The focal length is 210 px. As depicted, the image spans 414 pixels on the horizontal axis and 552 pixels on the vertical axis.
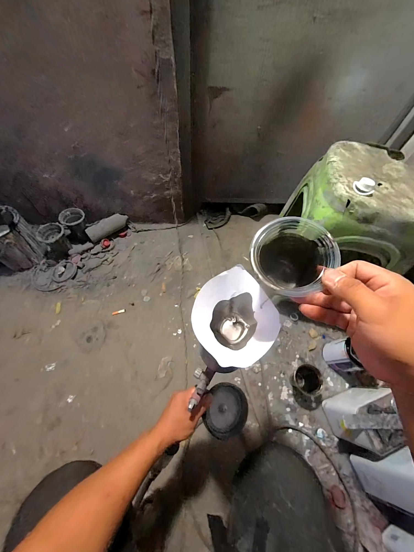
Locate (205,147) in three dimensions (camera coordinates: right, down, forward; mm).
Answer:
(-7, -522, 862)

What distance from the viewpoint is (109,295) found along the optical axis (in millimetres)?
864

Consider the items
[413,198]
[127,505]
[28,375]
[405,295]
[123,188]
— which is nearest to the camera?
[405,295]

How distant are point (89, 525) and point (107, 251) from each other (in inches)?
34.10

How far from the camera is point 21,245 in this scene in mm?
805

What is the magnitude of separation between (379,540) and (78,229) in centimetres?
142.8

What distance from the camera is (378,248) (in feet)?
1.785

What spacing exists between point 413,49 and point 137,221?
113.1 centimetres

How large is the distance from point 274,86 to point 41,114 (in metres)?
0.775

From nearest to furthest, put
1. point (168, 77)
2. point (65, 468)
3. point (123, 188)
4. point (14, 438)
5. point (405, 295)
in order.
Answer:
point (405, 295) < point (65, 468) < point (168, 77) < point (14, 438) < point (123, 188)

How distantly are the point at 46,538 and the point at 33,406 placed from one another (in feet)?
1.692

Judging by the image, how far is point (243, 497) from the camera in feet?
1.243

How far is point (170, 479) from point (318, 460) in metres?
0.441

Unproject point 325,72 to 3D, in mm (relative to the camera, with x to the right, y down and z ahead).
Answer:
(401, -689, 718)

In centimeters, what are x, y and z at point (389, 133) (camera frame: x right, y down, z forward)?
(70.9, -55.4, 82.3)

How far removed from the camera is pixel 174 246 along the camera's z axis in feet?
3.292

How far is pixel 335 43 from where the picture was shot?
66.1 centimetres

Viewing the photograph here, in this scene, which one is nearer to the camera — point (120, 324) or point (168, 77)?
point (168, 77)

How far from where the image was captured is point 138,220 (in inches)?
40.97

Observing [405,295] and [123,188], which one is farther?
[123,188]

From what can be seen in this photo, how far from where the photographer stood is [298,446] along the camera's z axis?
2.130ft

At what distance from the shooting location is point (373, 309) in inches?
6.75
